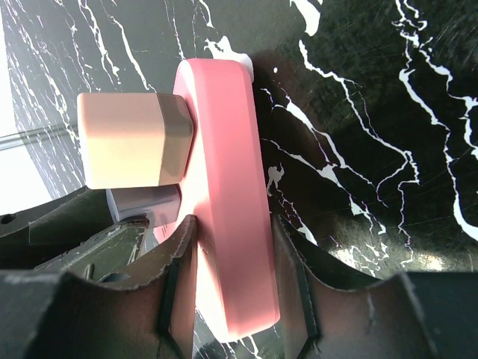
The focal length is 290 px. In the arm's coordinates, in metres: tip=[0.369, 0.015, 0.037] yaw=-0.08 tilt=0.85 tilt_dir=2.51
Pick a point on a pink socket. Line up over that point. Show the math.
Pink socket: pixel (222, 185)
Where the gripper would land: (276, 198)
Gap right in the picture ≈ 0.004 m
Gap up in the picture ≈ 0.027 m
Picture right, in the arm's axes = (cos(yaw), sin(yaw)) = (cos(-0.08), sin(-0.08)) = (0.997, -0.080)
Picture up, in the arm's axes = (-sin(yaw), cos(yaw)) = (0.080, 0.997)
Move = gap right × picture right + gap up × picture up = 0.004 × (0.997, -0.080) + 0.027 × (0.080, 0.997) = (0.006, 0.027) m
New position = tip + move = (0.369, 0.015) + (0.006, 0.027) = (0.375, 0.042) m
Length of the move = √(0.006² + 0.027²) = 0.028 m
Lined up already (within 0.02 m)? 0.028 ≥ 0.02, so no
